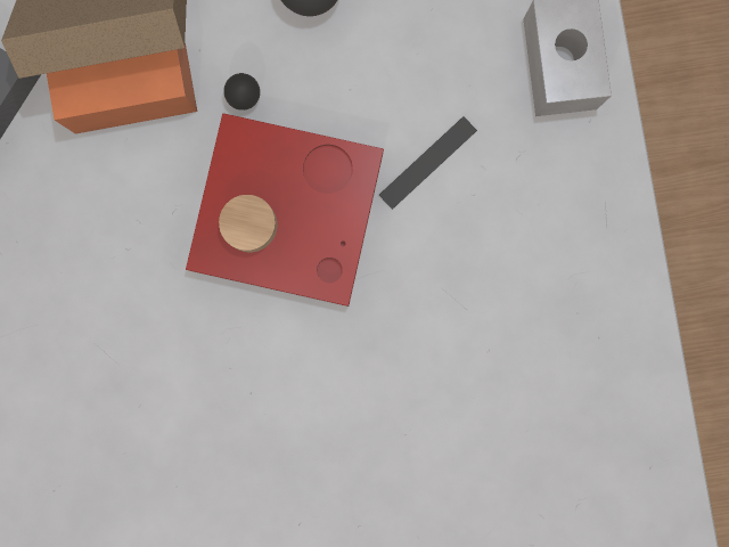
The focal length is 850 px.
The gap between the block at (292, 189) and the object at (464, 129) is 5 millimeters.
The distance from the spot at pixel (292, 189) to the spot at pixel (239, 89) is 108 millimeters.
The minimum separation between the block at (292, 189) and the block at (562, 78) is 156 millimeters.
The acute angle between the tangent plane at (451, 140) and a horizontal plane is 0 degrees.
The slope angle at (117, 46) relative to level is 47 degrees.
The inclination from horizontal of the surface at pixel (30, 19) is 43 degrees.
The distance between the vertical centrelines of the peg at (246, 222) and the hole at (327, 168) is 92 millimeters.
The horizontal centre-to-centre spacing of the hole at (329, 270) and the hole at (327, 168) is 98 millimeters.
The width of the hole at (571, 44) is 31 millimeters.
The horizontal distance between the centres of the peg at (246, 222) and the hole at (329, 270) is 88 millimeters.
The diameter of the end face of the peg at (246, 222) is 52 millimeters.
